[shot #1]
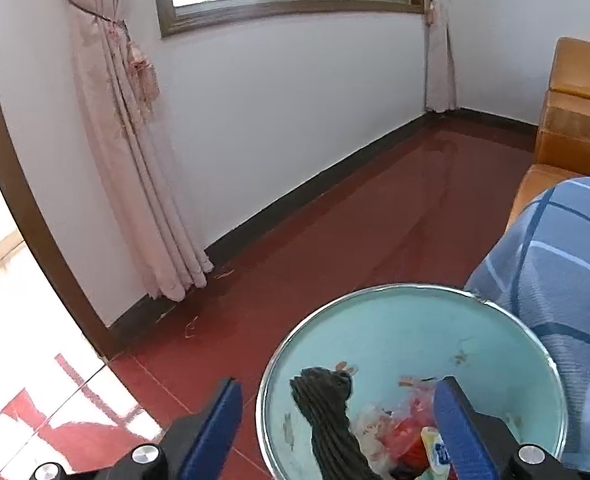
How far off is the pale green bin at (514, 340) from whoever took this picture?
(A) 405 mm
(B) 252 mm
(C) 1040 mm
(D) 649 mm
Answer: (B) 252 mm
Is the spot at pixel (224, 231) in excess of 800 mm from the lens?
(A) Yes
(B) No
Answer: (A) Yes
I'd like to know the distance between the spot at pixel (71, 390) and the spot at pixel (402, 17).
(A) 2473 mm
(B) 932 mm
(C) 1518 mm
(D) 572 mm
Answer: (A) 2473 mm
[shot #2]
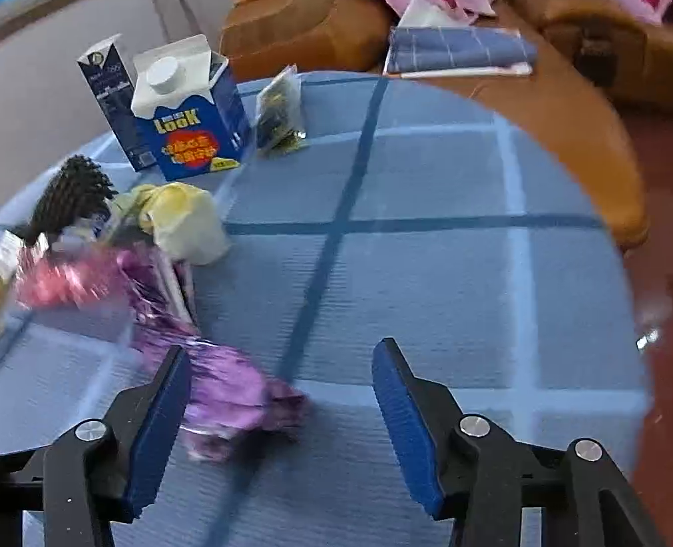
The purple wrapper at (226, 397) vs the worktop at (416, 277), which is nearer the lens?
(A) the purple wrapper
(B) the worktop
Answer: (A) the purple wrapper
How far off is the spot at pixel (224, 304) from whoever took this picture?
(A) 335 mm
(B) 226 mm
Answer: (B) 226 mm
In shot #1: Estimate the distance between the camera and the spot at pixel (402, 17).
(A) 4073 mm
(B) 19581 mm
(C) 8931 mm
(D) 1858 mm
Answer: (D) 1858 mm
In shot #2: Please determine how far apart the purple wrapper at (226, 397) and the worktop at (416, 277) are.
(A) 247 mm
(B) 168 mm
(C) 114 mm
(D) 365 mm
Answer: (C) 114 mm
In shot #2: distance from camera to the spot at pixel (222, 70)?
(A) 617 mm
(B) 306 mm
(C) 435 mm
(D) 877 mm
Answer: (B) 306 mm
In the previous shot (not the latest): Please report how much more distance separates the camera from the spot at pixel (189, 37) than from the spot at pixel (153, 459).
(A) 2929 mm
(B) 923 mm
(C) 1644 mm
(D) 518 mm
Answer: (B) 923 mm
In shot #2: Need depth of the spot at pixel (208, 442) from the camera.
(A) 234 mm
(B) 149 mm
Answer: (B) 149 mm
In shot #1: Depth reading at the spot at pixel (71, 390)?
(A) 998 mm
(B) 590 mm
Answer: (A) 998 mm
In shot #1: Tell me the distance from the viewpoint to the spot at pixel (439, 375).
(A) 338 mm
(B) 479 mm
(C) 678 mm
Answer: (A) 338 mm
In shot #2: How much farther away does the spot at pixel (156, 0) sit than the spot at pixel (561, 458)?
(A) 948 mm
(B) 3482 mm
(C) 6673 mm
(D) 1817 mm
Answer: (D) 1817 mm
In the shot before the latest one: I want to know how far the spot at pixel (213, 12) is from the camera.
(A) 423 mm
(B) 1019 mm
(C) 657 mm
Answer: (B) 1019 mm
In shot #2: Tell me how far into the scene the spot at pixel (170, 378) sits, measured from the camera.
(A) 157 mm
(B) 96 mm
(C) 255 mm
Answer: (B) 96 mm
